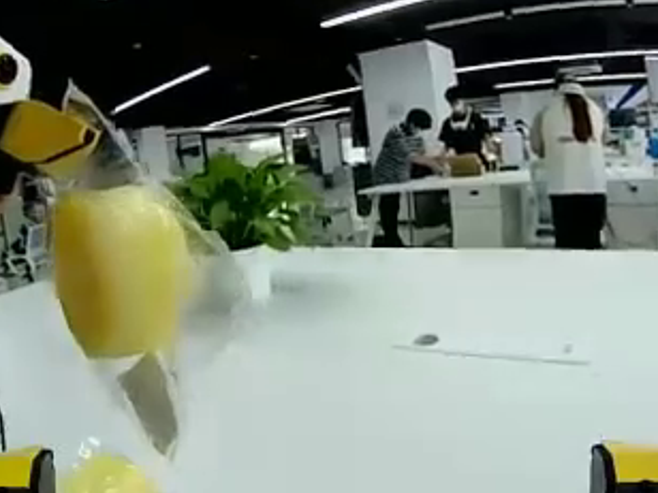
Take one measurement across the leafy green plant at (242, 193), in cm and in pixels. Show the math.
Real size ≈ 17.2 cm
Endpoints: (242, 163), (242, 248)
Size in the image = 248 − 163 = 85 px
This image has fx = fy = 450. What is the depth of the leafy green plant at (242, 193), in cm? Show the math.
Depth = focal length × real size ÷ size in the image = 450 × 17.2 ÷ 85 = 91.1 cm
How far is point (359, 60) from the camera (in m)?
5.41
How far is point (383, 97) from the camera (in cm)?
534.4
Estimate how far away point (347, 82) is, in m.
5.55
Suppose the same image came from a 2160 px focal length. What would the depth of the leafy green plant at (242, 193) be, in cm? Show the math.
Depth = focal length × real size ÷ size in the image = 2160 × 17.2 ÷ 85 = 437.1 cm
